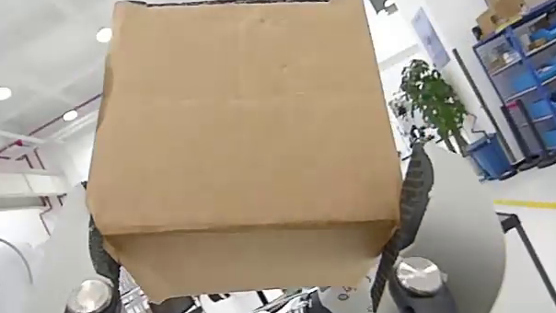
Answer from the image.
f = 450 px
Give me the width of the boxy brown cardboard carton at (x=247, y=162), please. Give it in m.

0.077

what is distance of the boxy brown cardboard carton at (x=247, y=162) to the camera
Give it in m.

0.114

